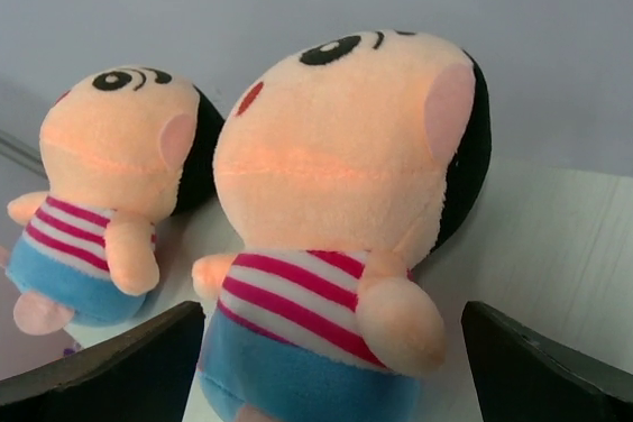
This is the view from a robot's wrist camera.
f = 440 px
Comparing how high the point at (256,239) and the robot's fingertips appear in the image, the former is higher.
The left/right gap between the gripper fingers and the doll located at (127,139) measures 112 mm left.
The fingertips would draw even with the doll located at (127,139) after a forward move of 117 mm.
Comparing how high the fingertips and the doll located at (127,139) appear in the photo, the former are lower.
